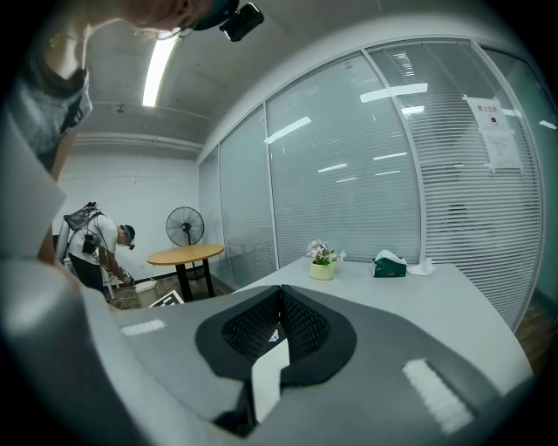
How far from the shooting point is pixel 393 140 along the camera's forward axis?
1.772ft

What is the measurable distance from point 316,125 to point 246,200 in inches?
39.30

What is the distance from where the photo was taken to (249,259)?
148.2cm

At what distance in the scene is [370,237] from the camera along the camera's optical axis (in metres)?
0.691

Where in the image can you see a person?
[91, 248]

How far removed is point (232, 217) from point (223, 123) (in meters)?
1.508

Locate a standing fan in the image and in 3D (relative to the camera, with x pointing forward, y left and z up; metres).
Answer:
(184, 228), at (2.200, 1.853, -0.145)

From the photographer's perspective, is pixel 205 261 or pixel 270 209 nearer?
pixel 270 209

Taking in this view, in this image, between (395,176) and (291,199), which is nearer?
(395,176)

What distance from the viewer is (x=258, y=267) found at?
4.562 ft

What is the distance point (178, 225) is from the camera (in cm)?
214.8

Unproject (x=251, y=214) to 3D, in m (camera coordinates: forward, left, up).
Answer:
(1.384, 0.313, 0.069)

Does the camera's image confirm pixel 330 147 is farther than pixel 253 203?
No

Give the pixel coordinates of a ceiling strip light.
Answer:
(159, 68)

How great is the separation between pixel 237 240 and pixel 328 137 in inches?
57.61

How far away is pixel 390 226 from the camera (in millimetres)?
616

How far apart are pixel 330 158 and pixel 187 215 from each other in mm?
2618

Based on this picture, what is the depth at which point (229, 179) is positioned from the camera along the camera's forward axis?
163.9 centimetres

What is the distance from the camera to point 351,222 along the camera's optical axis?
76.2 centimetres

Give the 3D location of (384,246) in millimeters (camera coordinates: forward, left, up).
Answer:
(639, -602, -145)
